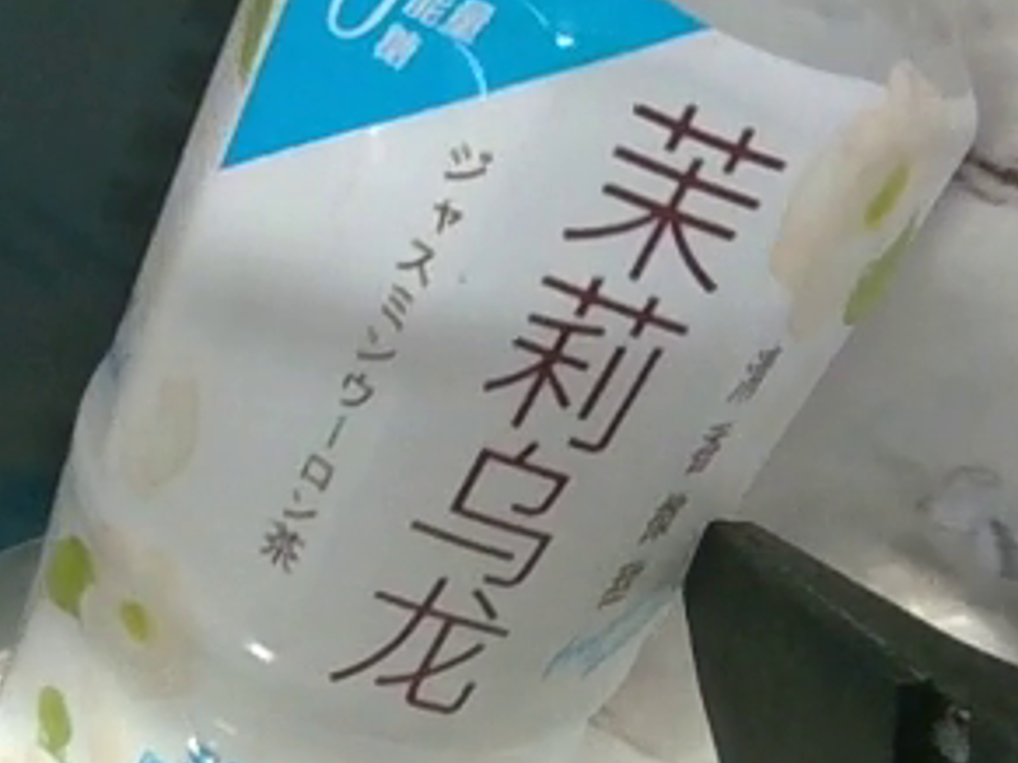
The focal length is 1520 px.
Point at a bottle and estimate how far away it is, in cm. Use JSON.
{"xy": [585, 127], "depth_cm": 11.2}
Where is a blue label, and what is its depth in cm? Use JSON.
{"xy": [442, 12], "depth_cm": 11.3}
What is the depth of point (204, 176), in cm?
13.0
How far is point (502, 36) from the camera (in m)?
0.11
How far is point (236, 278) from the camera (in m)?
0.13
